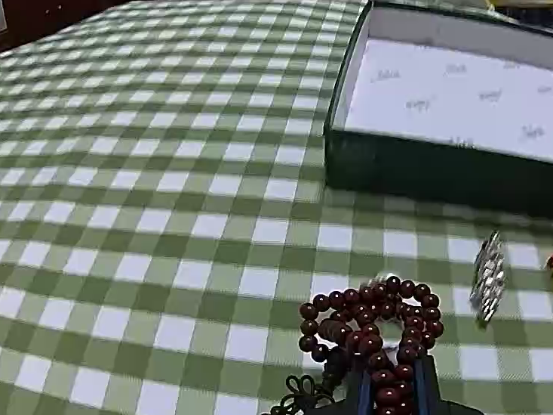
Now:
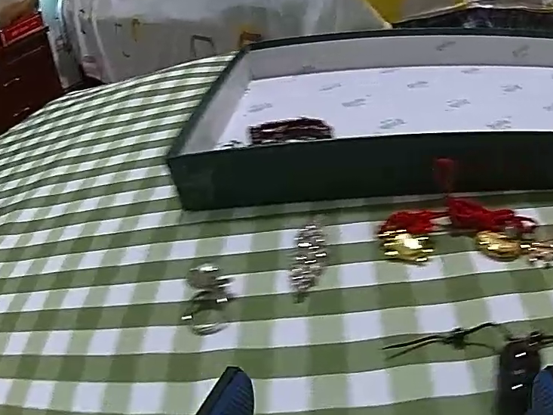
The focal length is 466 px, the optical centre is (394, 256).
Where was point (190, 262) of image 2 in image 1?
[348, 257]
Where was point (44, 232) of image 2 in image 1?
[133, 174]
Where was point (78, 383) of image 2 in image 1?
[214, 394]
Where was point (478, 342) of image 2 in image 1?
out of view
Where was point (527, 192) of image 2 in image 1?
out of view
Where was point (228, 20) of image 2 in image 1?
out of view
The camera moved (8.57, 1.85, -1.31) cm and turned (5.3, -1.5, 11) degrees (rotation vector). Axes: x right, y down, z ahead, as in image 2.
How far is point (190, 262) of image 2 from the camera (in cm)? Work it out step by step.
Same point in image 1: (348, 257)
Lens distortion: too large to triangulate
Depth by eye ≈ 21.0 cm
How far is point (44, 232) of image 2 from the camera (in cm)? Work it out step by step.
Same point in image 1: (133, 174)
Lens distortion: too large to triangulate
Depth by eye ≈ 23.6 cm
